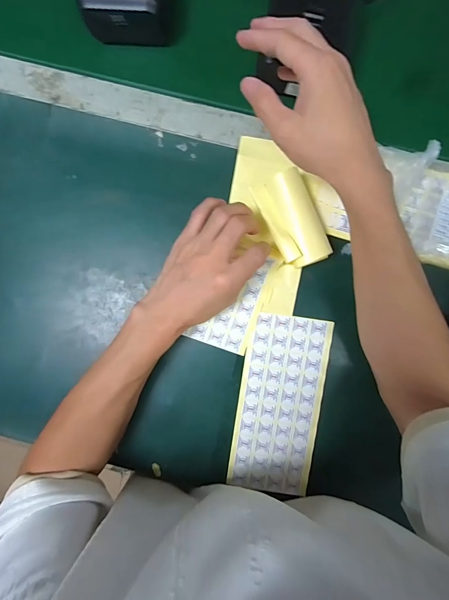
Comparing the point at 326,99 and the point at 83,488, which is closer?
the point at 326,99

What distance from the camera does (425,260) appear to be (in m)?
0.337

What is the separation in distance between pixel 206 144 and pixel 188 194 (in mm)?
59

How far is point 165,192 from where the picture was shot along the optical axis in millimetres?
362

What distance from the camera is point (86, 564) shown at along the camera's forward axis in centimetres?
23.0

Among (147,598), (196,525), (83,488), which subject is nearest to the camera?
(147,598)

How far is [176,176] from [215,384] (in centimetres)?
24.7

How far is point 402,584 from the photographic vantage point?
0.661 feet

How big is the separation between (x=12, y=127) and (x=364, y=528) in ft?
1.756

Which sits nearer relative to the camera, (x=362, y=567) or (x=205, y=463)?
(x=362, y=567)

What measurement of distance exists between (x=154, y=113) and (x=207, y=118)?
6.2 centimetres

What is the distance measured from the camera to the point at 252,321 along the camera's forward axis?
1.188 feet

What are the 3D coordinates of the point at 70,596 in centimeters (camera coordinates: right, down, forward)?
(-10.3, 19.7, 20.8)

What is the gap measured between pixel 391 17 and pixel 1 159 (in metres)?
0.687

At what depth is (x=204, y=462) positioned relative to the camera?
0.373 meters

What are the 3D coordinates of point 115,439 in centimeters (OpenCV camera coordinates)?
(-11.7, 15.0, 33.7)

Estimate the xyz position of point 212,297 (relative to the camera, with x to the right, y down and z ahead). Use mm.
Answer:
(-11, -2, 291)

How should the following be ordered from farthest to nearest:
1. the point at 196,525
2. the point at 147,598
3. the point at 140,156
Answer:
1. the point at 140,156
2. the point at 196,525
3. the point at 147,598

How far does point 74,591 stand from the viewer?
8.30 inches

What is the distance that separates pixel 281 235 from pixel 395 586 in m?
0.286

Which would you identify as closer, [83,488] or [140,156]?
[83,488]

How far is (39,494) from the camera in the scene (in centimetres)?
27.7

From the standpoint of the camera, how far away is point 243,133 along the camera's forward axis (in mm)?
354
